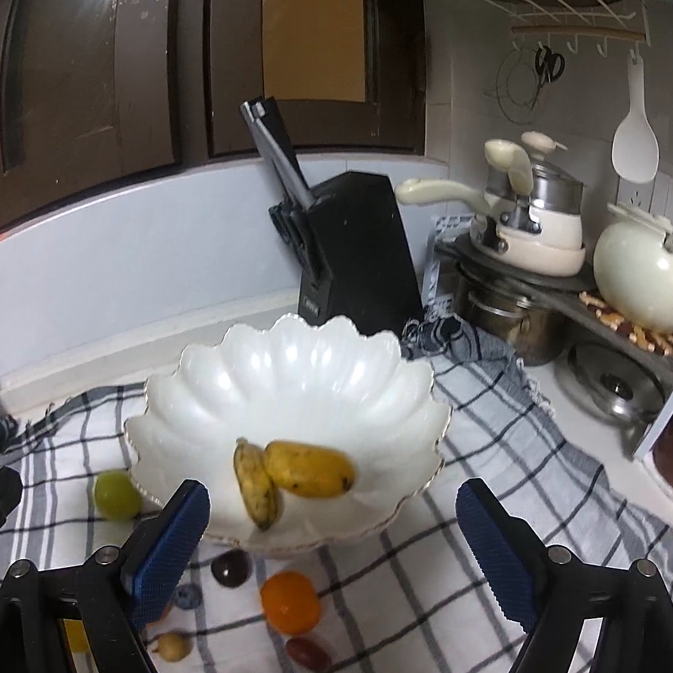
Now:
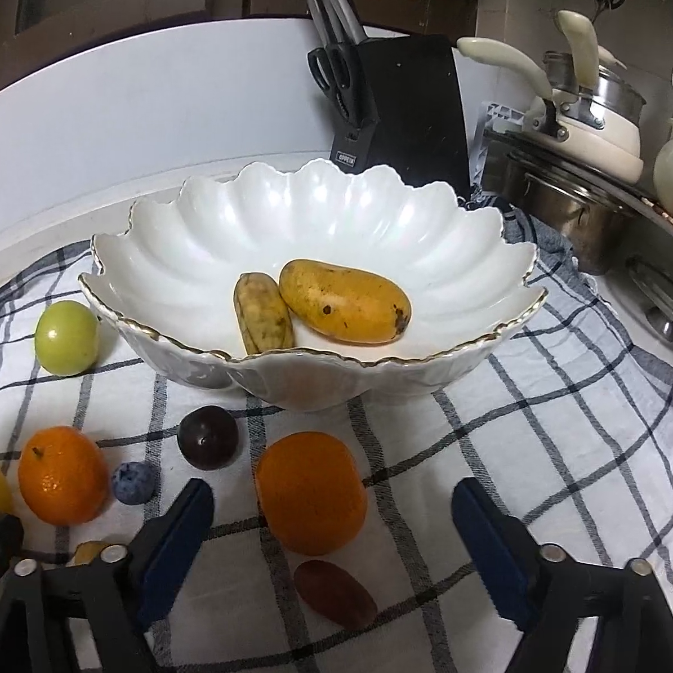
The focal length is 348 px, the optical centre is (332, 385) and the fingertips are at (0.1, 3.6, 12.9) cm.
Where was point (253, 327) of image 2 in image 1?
[249, 499]
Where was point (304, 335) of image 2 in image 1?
[284, 496]
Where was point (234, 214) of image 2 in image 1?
[226, 379]
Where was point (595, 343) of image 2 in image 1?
[520, 455]
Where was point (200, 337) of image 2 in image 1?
[215, 498]
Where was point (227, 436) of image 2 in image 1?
[242, 570]
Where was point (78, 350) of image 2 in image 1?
[128, 506]
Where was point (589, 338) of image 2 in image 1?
[516, 451]
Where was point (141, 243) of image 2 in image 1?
[160, 418]
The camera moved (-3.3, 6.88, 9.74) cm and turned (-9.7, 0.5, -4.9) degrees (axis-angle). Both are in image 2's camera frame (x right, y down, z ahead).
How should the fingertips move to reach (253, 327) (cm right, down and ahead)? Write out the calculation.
Match in image 1: (249, 499)
Lens distortion: too large to triangulate
Depth ≈ 17.2 cm
Right of the camera ≈ -4.0 cm
Down from the camera ≈ -3.0 cm
From the fingertips = (right, down, depth) − fingertips = (-4.0, -3.0, 17.2) − (0.1, 3.6, 12.9) = (-4.1, -6.6, 4.3) cm
Would closing now pinch that exact spot? no
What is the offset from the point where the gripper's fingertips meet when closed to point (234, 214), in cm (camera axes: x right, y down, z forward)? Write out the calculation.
Match in image 1: (226, 379)
Lens distortion: too large to triangulate
Depth ≈ 27.7 cm
Right of the camera ≈ -8.8 cm
Down from the camera ≈ -15.4 cm
From the fingertips = (right, down, depth) − fingertips = (-8.8, -15.4, 27.7) − (0.1, 3.6, 12.9) = (-8.9, -19.0, 14.8) cm
Would closing now pinch that exact spot? no
